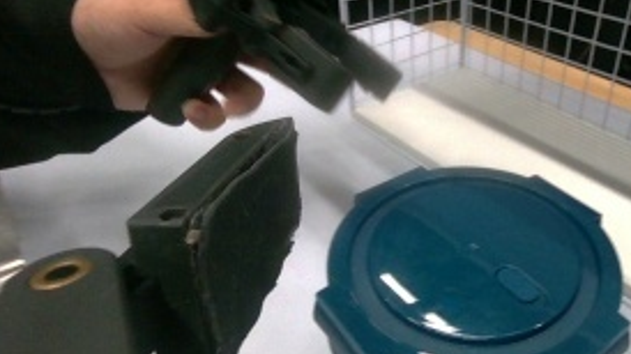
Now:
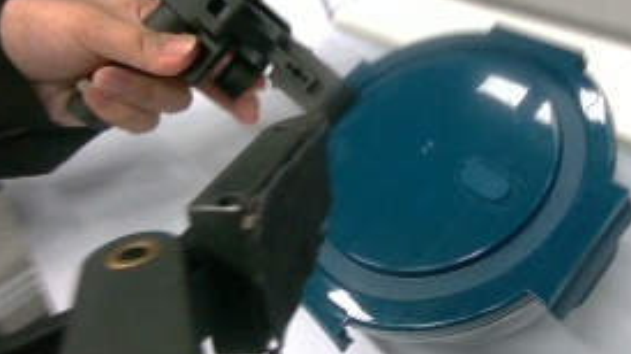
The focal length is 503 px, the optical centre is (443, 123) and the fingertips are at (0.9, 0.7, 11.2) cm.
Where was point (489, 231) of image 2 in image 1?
[517, 322]
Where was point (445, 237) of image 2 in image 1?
[479, 317]
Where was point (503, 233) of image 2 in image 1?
[528, 326]
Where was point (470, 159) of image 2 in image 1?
[507, 266]
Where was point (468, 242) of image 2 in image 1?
[498, 325]
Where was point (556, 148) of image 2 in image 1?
[576, 277]
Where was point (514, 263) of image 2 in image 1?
[535, 351]
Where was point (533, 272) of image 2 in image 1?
out of view
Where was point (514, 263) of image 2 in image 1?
[535, 352]
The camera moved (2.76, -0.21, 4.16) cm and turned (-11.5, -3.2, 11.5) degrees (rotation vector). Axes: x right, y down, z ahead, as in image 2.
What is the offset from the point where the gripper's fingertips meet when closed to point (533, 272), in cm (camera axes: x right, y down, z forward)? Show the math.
In image 1: out of view, so can't triangulate
Depth ≈ 16.2 cm
Right of the camera = (x - centre x) × depth / focal length = (533 - 443) × 16.2 / 503 = 2.9 cm
Down from the camera = (y - centre y) × depth / focal length = (272 - 123) × 16.2 / 503 = 4.8 cm
From the fingertips = (right, down, depth) - fingertips = (2.9, 4.8, 16.2) - (0.9, 0.7, 11.2) = (2.0, 4.1, 5.0) cm
If I closed now, would that point be between the fingertips? no
